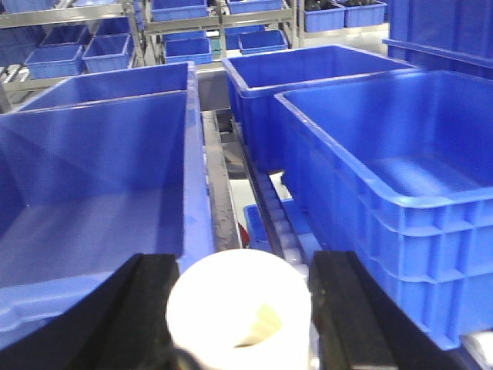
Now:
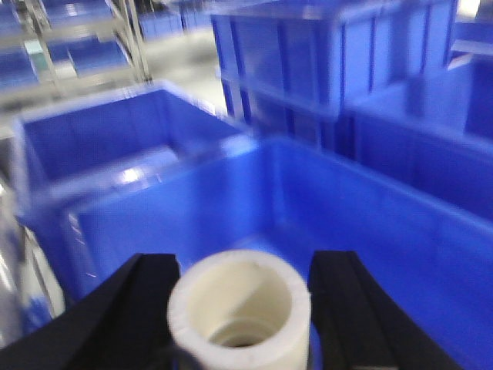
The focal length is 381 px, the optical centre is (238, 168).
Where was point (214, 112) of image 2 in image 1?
[378, 53]
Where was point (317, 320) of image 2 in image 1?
on the gripper
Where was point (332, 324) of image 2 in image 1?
on the gripper
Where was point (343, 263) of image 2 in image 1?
on the gripper
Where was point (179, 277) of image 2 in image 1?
on the gripper
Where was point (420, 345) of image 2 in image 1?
on the gripper
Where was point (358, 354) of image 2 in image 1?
on the gripper
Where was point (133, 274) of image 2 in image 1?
on the gripper
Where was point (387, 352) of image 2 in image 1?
on the gripper
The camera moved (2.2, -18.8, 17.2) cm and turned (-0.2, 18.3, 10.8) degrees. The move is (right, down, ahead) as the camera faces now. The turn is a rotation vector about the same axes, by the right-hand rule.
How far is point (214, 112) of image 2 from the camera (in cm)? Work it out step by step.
In image 1: (378, 53)
Lens distortion: small
Corrected for the turn = (378, 53) rotated by (0.2, -18.3, -10.8) degrees = (229, 46)
Shift in y = 46 - 112 = -66 px
Pixels from centre = 46 - 168 = -122 px
Depth = (focal length · move down - pixels from centre · move ahead) / shift = (381 · (-18.8) - (-122) · 17.2) / (-66) = (-7162.8 - (-2098.4)) / (-66) = -5064.4 / (-66) = 76.7 cm
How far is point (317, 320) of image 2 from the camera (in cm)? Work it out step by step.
In image 1: it moves with the camera, so can't triangulate
Depth by eye ≈ 9.6 cm
